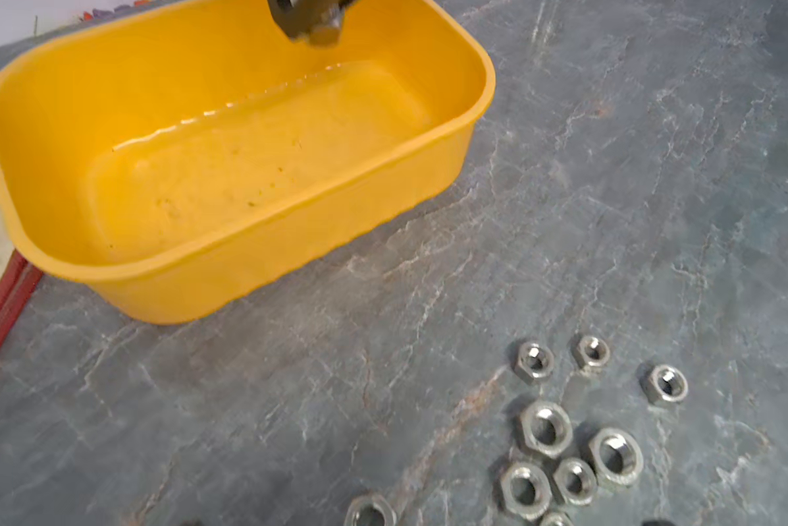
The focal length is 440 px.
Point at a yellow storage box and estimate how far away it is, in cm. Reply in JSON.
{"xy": [195, 148], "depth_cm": 29.3}
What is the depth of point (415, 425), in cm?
21.9
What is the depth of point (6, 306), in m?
0.229
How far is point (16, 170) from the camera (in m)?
0.217
